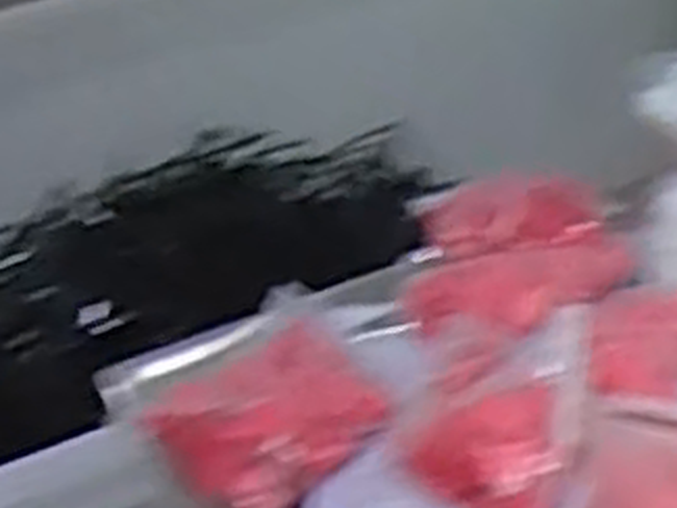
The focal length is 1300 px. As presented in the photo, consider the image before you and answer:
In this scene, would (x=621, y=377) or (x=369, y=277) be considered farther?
(x=369, y=277)

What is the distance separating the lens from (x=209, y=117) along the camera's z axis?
1.841 metres

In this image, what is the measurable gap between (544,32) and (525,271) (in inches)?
41.62

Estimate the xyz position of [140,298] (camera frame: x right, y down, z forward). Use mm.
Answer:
(-202, 49, 1437)

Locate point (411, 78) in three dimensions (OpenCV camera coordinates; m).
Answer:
(0.098, -0.232, 1.751)

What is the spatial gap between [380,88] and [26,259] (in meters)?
0.503

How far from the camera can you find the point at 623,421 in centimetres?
67.1

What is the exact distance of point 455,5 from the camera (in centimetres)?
175.4

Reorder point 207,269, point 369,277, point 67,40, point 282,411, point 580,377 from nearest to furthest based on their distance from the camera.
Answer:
point 580,377 → point 282,411 → point 369,277 → point 207,269 → point 67,40

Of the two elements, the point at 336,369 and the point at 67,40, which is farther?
the point at 67,40

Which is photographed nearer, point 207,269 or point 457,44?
point 207,269

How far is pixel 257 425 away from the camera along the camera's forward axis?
0.751m

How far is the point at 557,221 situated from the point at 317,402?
0.681 feet

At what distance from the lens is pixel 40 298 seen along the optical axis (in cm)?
147.1

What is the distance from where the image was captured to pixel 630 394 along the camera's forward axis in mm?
690

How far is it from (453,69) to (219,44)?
0.300m

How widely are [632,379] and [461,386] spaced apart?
0.311 feet

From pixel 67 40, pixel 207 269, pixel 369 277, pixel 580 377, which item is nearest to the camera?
pixel 580 377

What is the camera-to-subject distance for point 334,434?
748 millimetres

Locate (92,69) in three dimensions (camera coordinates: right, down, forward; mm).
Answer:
(-296, -227, 1734)

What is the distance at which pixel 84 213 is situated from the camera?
60.15 inches

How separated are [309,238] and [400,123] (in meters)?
0.287

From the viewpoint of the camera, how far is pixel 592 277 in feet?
2.765
